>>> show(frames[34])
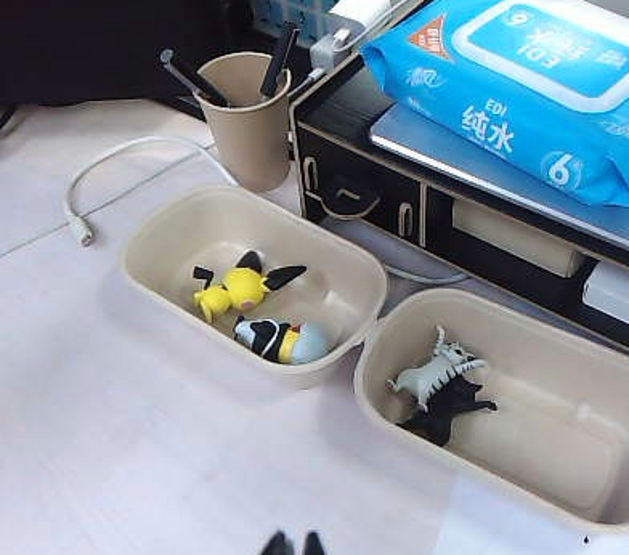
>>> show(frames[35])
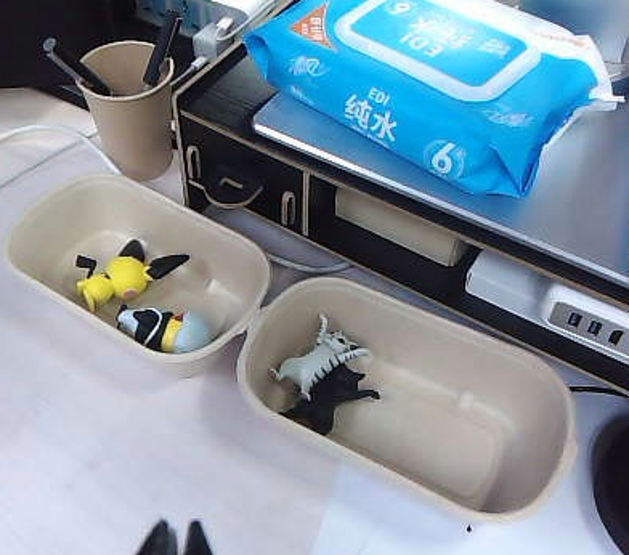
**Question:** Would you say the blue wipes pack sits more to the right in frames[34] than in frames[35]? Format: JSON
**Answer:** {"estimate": "yes"}

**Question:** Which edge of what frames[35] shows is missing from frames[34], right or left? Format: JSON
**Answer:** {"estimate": "right"}

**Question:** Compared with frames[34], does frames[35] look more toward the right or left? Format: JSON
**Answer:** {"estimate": "right"}

